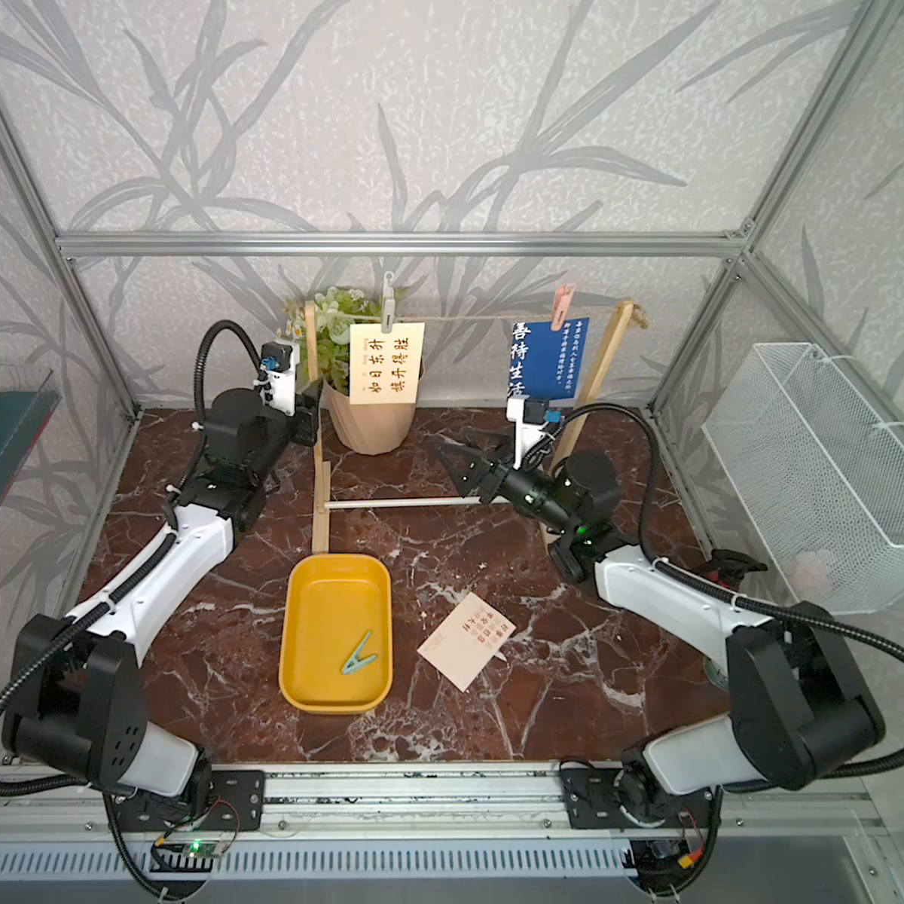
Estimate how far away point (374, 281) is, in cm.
104.4
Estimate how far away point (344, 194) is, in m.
0.917
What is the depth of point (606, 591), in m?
0.627
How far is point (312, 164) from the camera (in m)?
0.878
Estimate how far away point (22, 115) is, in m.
0.818
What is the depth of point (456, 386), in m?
1.230
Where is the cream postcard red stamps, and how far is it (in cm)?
(473, 633), 89.8 cm
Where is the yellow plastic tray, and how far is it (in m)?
(330, 604), 0.921 m
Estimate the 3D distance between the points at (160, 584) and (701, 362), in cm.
111.6
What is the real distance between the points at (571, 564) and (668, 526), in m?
0.496
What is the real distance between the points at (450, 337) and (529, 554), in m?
0.461
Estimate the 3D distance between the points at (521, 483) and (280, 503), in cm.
51.5
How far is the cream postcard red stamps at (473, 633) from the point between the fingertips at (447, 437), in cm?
34.4
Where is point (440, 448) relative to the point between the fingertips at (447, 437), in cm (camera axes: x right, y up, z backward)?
-1.4, -1.6, 4.0
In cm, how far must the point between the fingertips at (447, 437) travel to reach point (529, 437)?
11.9
